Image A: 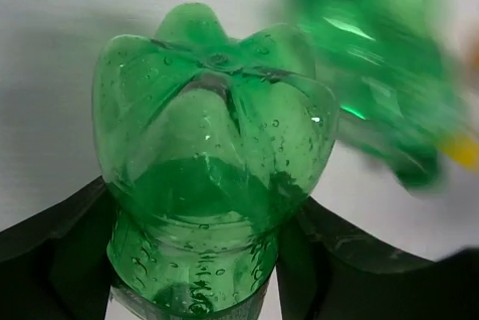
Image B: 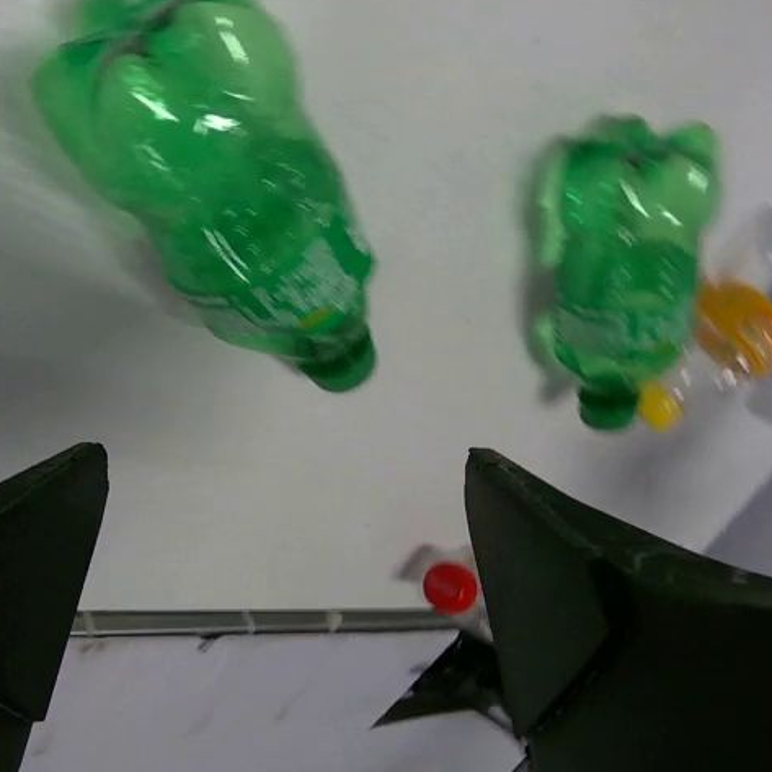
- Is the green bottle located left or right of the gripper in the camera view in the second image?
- Left.
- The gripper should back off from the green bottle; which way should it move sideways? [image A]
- Left.
